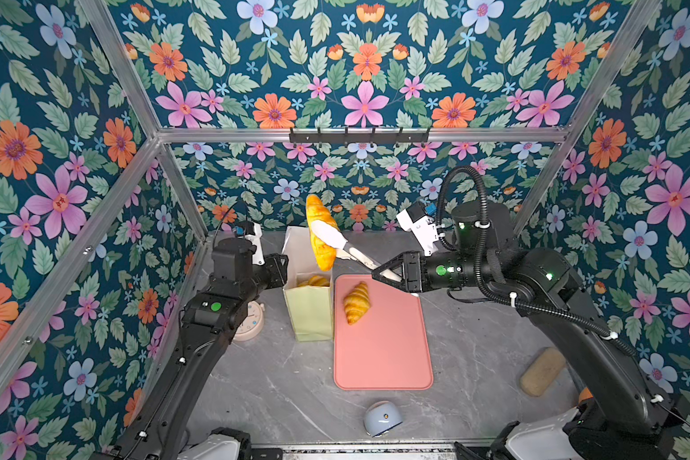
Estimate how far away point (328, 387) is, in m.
0.880
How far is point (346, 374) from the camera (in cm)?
89.2
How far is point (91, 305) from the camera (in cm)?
74.9
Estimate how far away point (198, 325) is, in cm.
49.5
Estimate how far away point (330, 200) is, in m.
1.164
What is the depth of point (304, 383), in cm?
88.6
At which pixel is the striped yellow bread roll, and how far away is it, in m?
(316, 280), 0.949 m
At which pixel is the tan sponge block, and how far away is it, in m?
(533, 380), 0.864 m
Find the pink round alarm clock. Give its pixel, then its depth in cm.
(250, 329), 95.1 cm
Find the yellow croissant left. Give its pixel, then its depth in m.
(357, 301), 0.985 m
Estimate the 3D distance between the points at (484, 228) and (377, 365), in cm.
60.1
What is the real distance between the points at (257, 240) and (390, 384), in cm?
52.7
